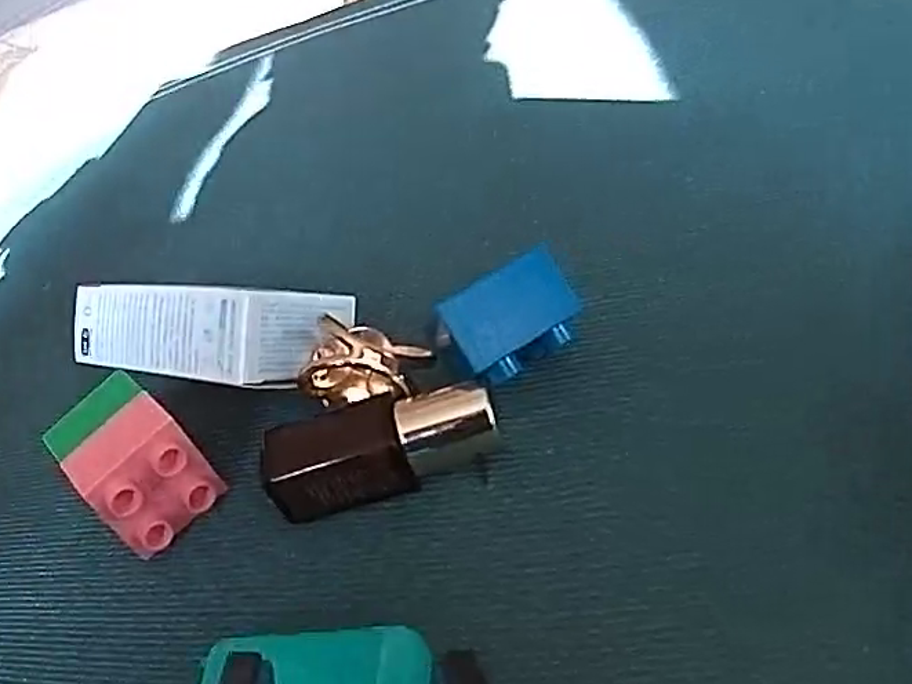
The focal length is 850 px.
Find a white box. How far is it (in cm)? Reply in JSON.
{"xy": [197, 335], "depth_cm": 21.8}
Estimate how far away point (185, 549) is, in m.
0.220
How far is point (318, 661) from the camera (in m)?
0.164
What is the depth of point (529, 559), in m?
0.176
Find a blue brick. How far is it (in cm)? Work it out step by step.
Location: (508, 313)
Opposite edges: (449, 357), (570, 283)
Size in the image = sqrt((570 - 449)**2 + (357 - 283)**2) = 142 px
True size ~ 3.4 cm
Distance from the camera = focal length * true size / size in the image = 850 * 3.4 / 142 = 20.4 cm
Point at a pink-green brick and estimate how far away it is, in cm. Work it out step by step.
Location: (134, 466)
Opposite edges: (89, 504), (178, 425)
Size in the image = sqrt((178 - 89)**2 + (504 - 425)**2) = 119 px
True size ~ 3.0 cm
Distance from the camera = focal length * true size / size in the image = 850 * 3.0 / 119 = 21.4 cm
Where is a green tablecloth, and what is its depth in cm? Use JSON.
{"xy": [639, 486], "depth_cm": 17.5}
